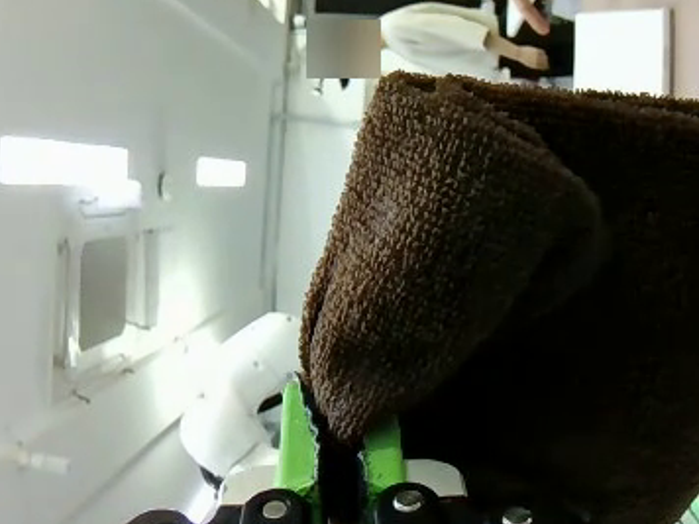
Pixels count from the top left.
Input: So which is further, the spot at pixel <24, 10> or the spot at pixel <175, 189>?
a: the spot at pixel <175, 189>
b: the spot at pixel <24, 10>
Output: a
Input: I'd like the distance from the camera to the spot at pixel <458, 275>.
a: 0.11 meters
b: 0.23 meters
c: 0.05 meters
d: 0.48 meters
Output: a
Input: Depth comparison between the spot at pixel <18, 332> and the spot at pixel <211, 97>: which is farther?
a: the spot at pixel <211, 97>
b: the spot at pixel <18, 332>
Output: a
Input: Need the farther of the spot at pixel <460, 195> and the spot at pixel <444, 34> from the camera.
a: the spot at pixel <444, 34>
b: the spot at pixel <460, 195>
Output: a
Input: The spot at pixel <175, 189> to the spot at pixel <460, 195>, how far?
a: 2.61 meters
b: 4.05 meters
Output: b
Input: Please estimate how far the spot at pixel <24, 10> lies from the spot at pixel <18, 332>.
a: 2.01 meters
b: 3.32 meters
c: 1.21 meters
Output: c
